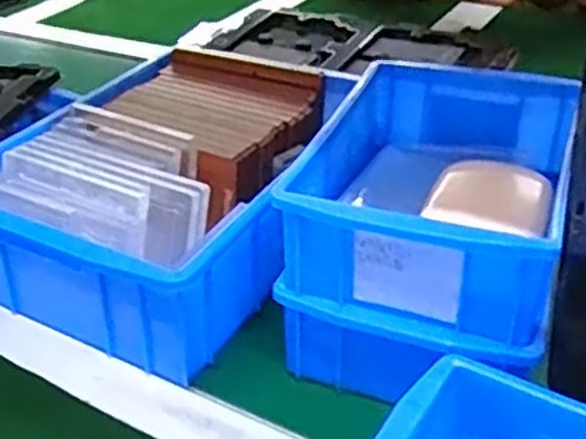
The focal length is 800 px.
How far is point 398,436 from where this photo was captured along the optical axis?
343 mm

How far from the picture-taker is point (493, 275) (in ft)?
1.260

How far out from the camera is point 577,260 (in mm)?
361

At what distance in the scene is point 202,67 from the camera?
68.3 centimetres

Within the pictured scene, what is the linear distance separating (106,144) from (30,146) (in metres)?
0.054

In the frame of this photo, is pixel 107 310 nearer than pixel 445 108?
Yes

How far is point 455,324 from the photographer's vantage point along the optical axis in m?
0.406

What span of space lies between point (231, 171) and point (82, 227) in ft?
0.366

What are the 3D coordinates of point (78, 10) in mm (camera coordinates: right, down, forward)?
(-320, -313, 1149)

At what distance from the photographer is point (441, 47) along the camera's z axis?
0.812 m

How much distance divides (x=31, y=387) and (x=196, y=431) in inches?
3.96

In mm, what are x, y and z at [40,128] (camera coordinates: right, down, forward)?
(-186, -67, 566)

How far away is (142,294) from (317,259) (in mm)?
96

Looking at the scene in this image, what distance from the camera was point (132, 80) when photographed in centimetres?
65.1

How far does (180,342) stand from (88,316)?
0.201 feet

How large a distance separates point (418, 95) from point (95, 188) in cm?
22.2

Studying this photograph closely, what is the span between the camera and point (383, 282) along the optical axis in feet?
1.353

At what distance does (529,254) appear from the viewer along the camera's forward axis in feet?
1.221

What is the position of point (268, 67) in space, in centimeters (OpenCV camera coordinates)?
(-2.1, -12.4, 65.2)
